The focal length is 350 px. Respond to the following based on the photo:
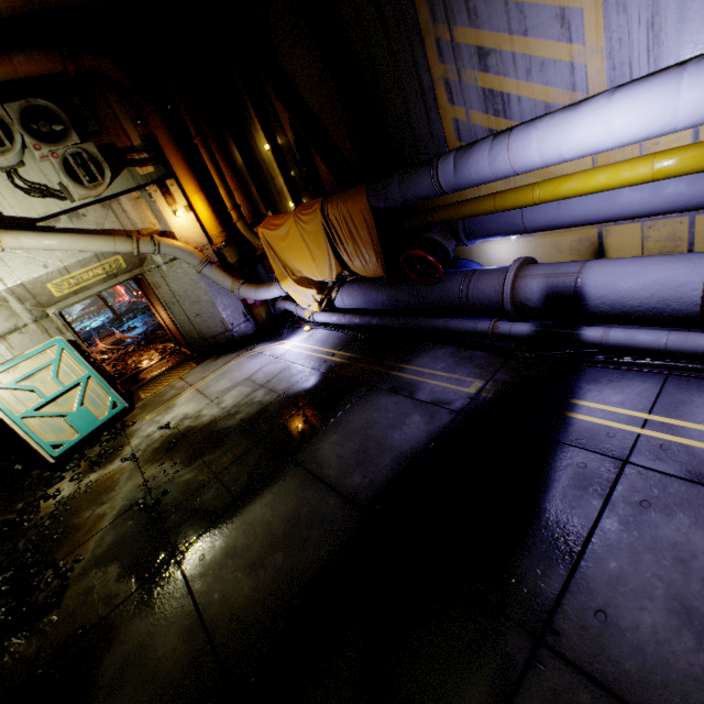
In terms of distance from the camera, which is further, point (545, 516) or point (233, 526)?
point (233, 526)

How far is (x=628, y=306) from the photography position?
145 inches

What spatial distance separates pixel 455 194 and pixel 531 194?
2.02m

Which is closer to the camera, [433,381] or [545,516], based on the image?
[545,516]

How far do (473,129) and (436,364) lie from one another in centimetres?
341

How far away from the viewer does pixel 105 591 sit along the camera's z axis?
3.59 meters

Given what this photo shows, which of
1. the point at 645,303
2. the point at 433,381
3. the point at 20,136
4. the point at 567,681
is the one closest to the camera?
the point at 567,681

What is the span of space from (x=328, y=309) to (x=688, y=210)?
5.98 m

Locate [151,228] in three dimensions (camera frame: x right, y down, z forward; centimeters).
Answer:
(-457, -282, 802)

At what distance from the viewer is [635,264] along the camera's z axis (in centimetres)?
369

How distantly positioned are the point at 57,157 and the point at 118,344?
32.3ft

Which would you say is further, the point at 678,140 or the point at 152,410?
the point at 152,410

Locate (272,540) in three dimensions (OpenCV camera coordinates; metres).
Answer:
(-0.76, 1.80, 3.35)

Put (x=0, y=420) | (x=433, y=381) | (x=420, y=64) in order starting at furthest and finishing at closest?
1. (x=0, y=420)
2. (x=420, y=64)
3. (x=433, y=381)

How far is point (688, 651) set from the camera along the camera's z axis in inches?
70.2

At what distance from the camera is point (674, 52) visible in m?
3.38

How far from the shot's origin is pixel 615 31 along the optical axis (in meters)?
3.57

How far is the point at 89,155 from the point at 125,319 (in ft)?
54.1

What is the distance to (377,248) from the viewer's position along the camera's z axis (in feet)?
19.2

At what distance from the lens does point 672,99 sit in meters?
2.74

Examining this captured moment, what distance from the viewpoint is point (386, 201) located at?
531 centimetres

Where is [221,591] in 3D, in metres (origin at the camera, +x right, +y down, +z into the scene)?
(-1.14, 2.10, 3.09)

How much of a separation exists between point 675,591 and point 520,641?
0.92 metres
